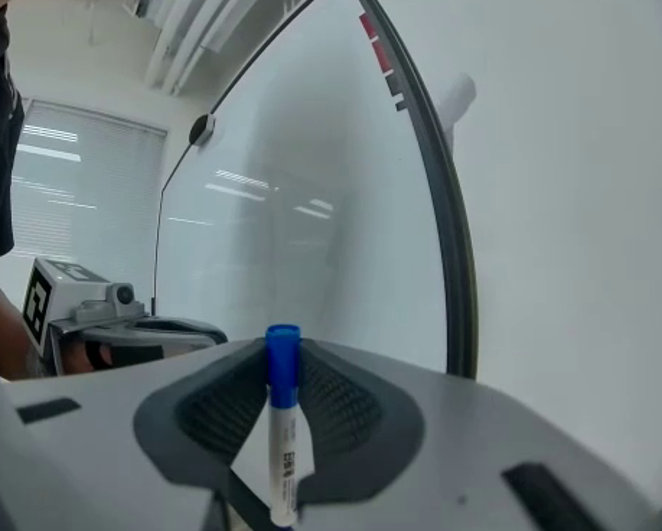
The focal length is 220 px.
Distance from camera: which is greater, the spot at pixel (434, 247) or the spot at pixel (212, 170)?
=> the spot at pixel (212, 170)
Give me the depth of the spot at pixel (175, 116). Answer in cm.
=> 118.0cm
I'd like to know which is nearer the camera: the spot at pixel (325, 207) or the spot at pixel (400, 227).
=> the spot at pixel (400, 227)
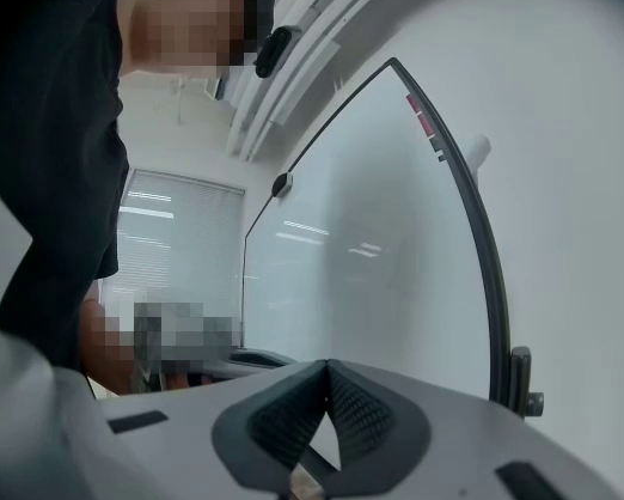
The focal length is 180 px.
Distance from camera: which is greater, the spot at pixel (310, 190) or the whiteboard @ (360, 242)?
=> the spot at pixel (310, 190)
Give me the depth of the spot at pixel (312, 251). Answer in cm.
=> 44.0cm
I'd like to know which is nearer the camera: the spot at pixel (225, 122) or the spot at pixel (348, 329).
=> the spot at pixel (348, 329)
